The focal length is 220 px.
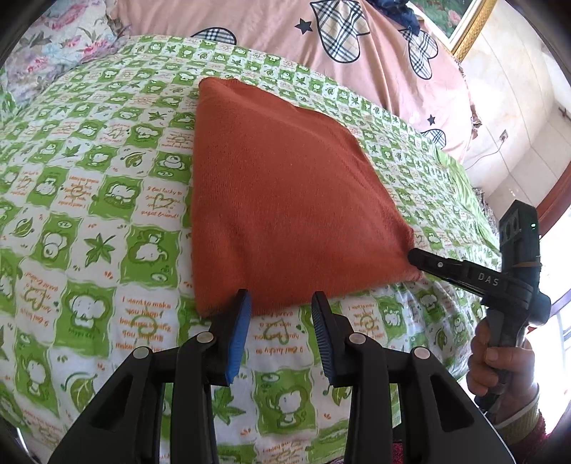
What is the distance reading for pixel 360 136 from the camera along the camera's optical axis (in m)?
0.428

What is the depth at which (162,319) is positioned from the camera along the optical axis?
0.349 feet

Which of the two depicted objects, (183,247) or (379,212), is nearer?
(183,247)

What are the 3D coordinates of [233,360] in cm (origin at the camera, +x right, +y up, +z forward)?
(-1.7, -4.3, 7.0)

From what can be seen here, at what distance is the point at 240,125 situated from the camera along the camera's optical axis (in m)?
0.187

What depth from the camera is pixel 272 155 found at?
0.594 ft

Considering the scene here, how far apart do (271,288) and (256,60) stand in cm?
52.5

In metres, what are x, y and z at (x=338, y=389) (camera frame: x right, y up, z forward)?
(0.040, -0.103, 0.122)

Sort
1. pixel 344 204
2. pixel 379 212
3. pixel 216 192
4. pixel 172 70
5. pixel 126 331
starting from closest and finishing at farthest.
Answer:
pixel 126 331 → pixel 216 192 → pixel 344 204 → pixel 379 212 → pixel 172 70

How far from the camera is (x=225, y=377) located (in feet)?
0.199

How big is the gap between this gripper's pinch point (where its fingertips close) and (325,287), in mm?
35

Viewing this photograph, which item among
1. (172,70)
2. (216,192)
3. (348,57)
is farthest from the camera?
(348,57)

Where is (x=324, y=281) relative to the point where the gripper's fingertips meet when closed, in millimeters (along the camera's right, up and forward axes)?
(30, 6, 15)

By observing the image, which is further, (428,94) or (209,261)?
(428,94)

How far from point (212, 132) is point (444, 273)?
0.832 ft

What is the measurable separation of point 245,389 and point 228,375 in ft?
0.183

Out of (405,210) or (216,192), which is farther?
(405,210)

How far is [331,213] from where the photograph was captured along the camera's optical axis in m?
0.175

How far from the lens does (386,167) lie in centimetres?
40.3

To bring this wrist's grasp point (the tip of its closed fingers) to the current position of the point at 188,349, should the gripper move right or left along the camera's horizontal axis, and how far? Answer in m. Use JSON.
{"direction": "left", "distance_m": 0.032}

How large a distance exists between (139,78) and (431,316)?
1.835 feet

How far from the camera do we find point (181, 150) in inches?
7.74

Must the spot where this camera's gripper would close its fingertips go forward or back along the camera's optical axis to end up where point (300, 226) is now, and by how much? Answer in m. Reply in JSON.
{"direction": "forward", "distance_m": 0.023}

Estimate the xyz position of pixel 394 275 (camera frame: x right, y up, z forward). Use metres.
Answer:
(0.106, -0.032, 0.183)

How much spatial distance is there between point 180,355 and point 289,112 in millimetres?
304

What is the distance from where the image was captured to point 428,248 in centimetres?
27.0

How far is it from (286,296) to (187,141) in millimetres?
191
